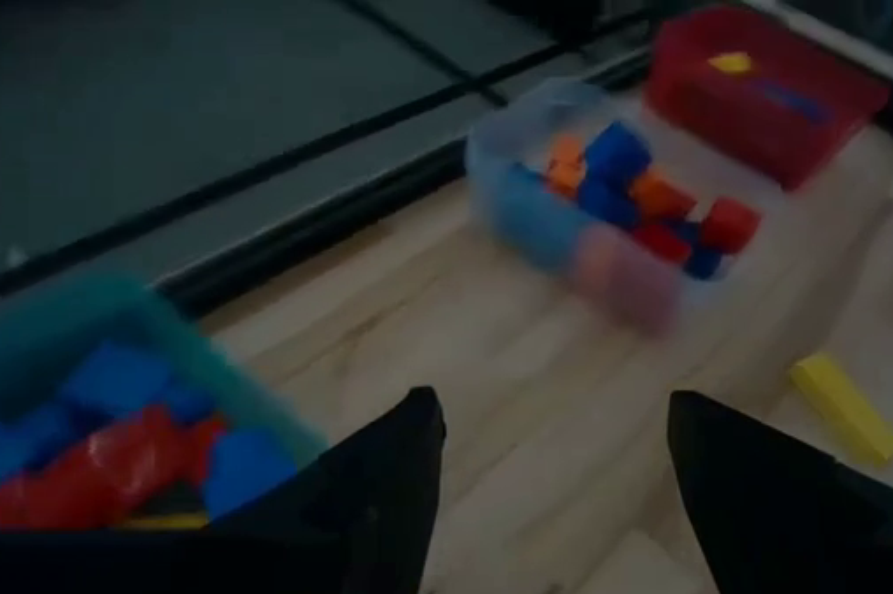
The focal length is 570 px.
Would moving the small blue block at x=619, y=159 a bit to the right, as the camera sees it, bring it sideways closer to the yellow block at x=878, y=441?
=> Yes.
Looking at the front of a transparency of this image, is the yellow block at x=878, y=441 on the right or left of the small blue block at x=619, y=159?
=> Right.
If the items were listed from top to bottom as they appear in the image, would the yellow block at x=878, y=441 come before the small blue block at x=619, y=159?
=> No.
